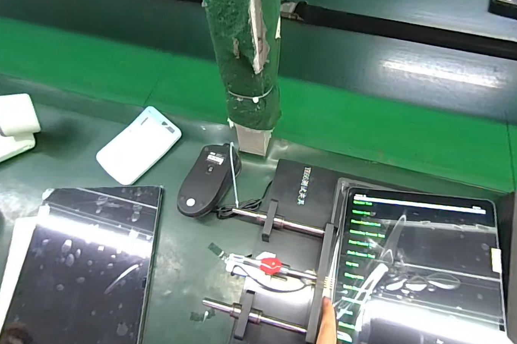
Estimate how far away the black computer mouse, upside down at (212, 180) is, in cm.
42.1
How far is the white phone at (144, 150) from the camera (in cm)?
45.4
